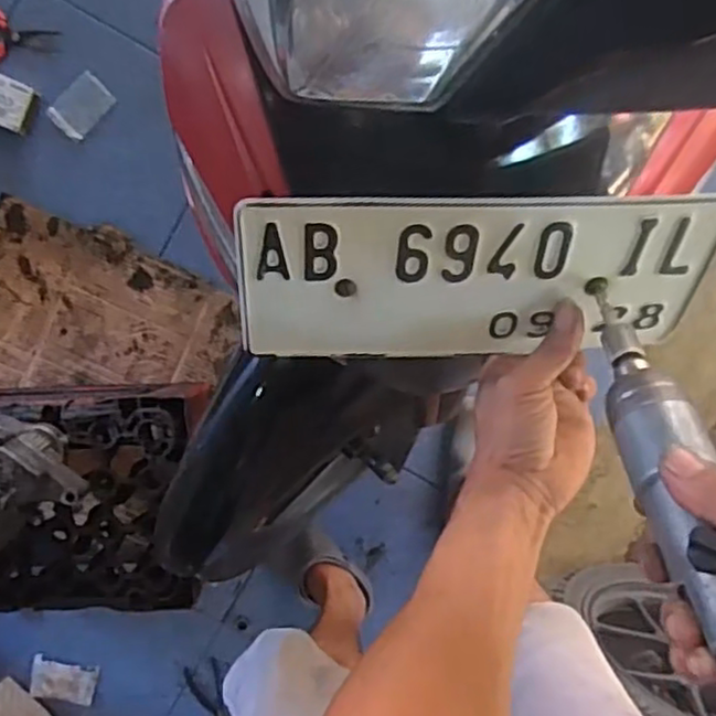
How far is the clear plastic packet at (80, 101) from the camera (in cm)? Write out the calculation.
Edge pixels: (102, 82), (58, 129)
True span ≈ 10.9 cm
Span in pixels = sqrt((102 - 58)^2 + (129 - 82)^2) = 64 px
Focal length ≈ 750 px
Distance = focal length * true span / span in pixels = 750 * 10.9 / 64 = 127.7 cm
